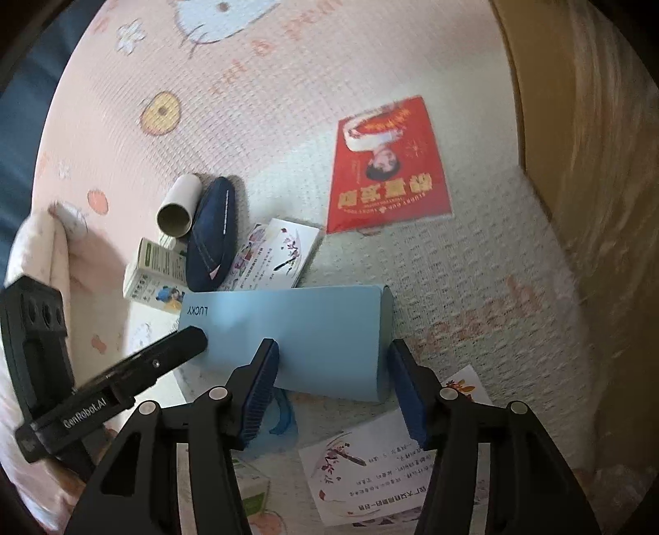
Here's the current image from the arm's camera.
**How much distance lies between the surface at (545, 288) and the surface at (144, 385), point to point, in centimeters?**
23.3cm.

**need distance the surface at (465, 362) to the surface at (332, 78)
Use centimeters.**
27.8cm.

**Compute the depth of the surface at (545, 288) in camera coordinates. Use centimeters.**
9.4cm.

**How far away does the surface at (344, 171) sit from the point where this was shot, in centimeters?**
20.0cm.

